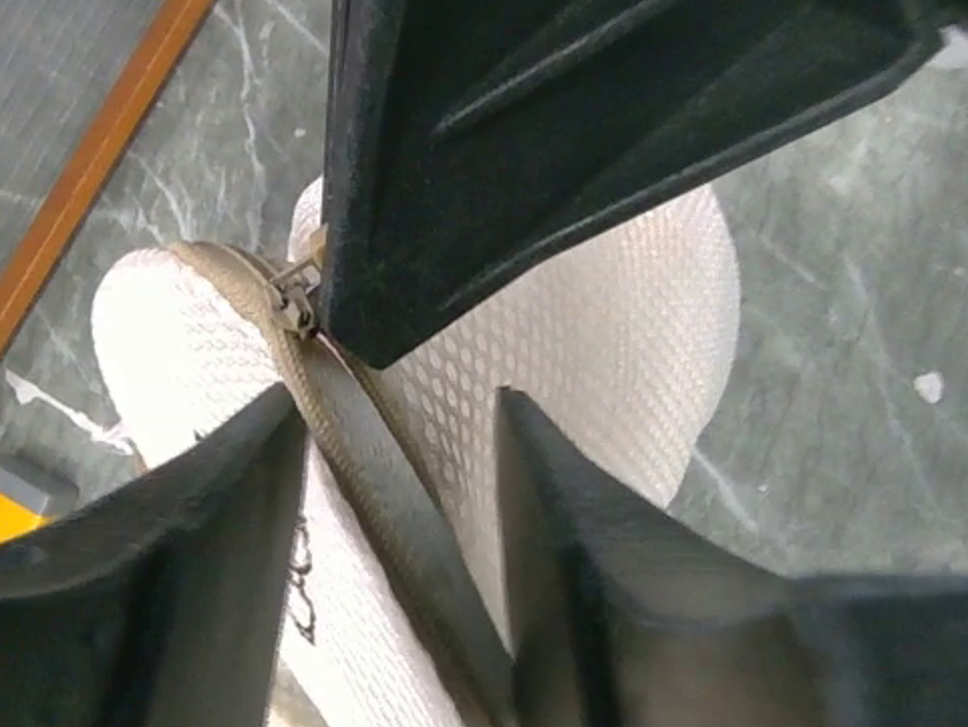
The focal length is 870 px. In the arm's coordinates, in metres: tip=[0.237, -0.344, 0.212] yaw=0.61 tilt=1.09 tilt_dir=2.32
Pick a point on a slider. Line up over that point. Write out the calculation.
Slider: at (294, 297)
Spot straight below the gripper: (400, 403)
Gap right in the image ≈ -0.007 m
Gap up in the image ≈ 0.013 m
Image right, in the arm's axes = (cos(yaw), sin(yaw)) = (cos(0.61), sin(0.61)) = (0.820, 0.573)
Image up, in the arm's axes = (-sin(yaw), cos(yaw)) = (-0.573, 0.820)
Move = gap right × image right + gap up × image up = -0.007 × (0.820, 0.573) + 0.013 × (-0.573, 0.820) = (-0.013, 0.007) m
Target = tip + move = (0.237, -0.344) + (-0.013, 0.007) = (0.224, -0.337) m
Distance to move = √((-0.013)² + 0.007²) = 0.015 m
Already lined up (within 0.02 m)? 0.015 < 0.02, so yes
